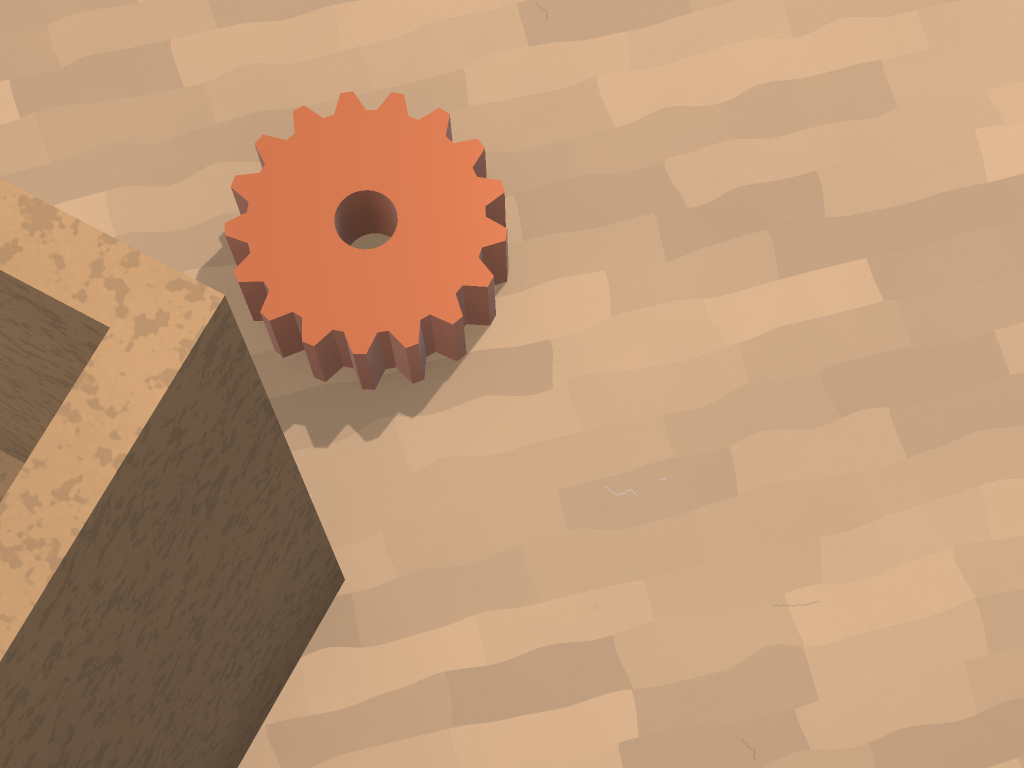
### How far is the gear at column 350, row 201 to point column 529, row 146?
That's roughly 47 mm.

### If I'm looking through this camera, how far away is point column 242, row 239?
The depth is 416 mm.

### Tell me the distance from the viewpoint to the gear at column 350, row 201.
Its depth is about 422 mm.

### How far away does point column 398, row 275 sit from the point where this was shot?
Approximately 413 mm.

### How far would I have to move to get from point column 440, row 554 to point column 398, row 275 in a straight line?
It comes to 57 mm.

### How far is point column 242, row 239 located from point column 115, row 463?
My estimate is 170 mm.

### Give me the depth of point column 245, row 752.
Somewhere near 409 mm.

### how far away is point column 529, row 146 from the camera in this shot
The depth is 447 mm.

